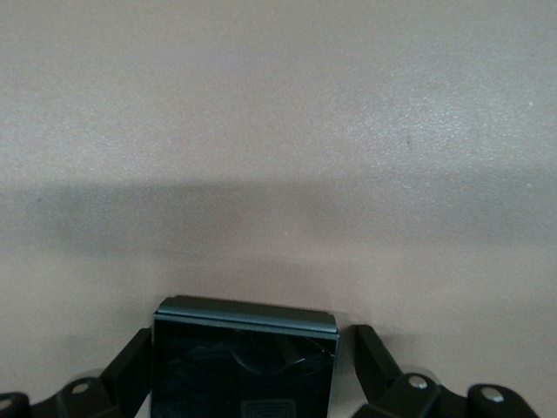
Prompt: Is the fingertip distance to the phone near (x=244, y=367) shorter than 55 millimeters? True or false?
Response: true

